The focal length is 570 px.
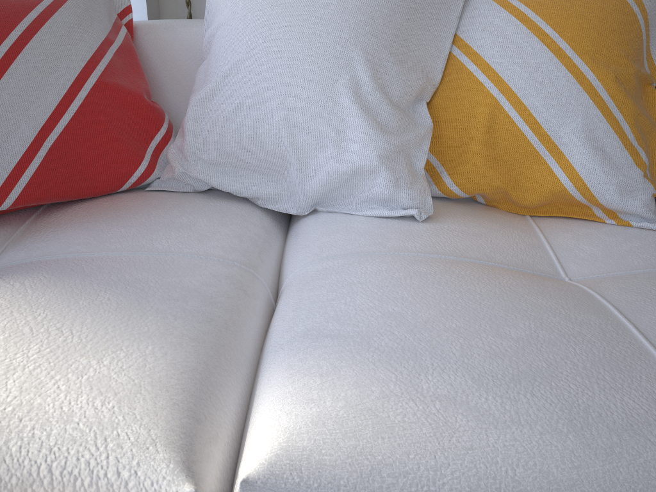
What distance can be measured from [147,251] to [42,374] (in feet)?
1.02

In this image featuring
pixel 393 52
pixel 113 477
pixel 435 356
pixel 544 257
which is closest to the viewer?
pixel 113 477

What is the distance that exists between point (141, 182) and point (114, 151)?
74 mm

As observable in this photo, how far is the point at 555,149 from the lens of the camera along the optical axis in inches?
36.0

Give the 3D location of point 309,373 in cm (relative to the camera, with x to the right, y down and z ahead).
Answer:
(-2, 12, 54)

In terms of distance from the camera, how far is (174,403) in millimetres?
502

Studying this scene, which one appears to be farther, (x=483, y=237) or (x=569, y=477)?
(x=483, y=237)

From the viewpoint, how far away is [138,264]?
76 centimetres

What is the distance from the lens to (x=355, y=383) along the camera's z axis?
1.69 feet

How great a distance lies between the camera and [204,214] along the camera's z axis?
3.08 ft

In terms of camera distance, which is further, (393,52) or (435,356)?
(393,52)

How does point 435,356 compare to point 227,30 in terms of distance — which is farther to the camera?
point 227,30

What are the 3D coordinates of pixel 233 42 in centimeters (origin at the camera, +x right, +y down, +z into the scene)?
(-17, -36, 100)

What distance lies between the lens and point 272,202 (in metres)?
1.01

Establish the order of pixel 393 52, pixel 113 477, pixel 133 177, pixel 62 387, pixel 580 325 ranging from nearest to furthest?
1. pixel 113 477
2. pixel 62 387
3. pixel 580 325
4. pixel 393 52
5. pixel 133 177

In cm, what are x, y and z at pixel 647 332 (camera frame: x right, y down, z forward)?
(35, 9, 62)

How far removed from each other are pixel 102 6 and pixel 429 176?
0.69 metres

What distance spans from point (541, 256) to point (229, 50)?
628 millimetres

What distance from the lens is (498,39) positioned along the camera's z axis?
3.13ft

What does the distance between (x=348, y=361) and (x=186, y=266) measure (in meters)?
0.31

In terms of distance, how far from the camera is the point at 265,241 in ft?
3.02

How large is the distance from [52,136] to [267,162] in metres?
0.35

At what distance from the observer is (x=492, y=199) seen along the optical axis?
0.98 m
